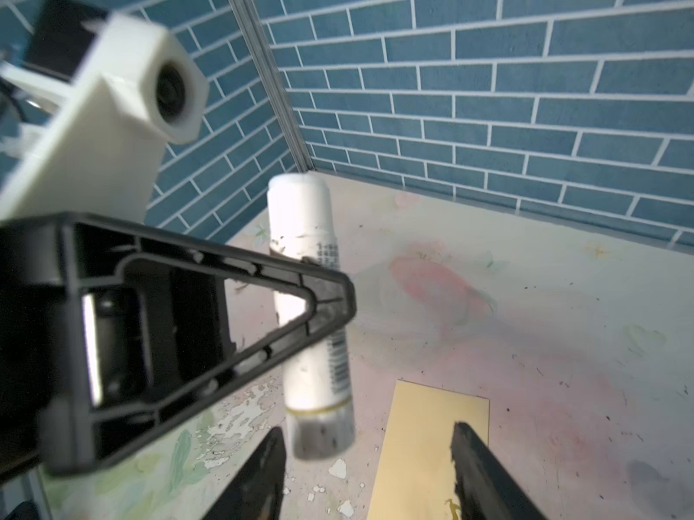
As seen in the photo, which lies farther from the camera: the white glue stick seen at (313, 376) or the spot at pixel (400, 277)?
My answer is the spot at pixel (400, 277).
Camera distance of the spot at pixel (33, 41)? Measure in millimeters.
It's roughly 109 mm from the lens.
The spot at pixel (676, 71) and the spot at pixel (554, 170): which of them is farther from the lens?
That would be the spot at pixel (554, 170).
